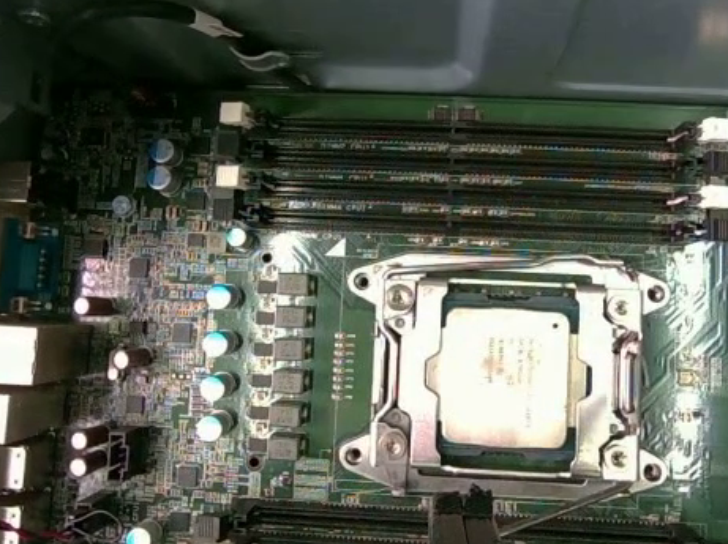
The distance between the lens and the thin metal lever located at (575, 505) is 8 inches.
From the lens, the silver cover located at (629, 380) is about 7 inches away.
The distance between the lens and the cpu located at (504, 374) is 7 inches.
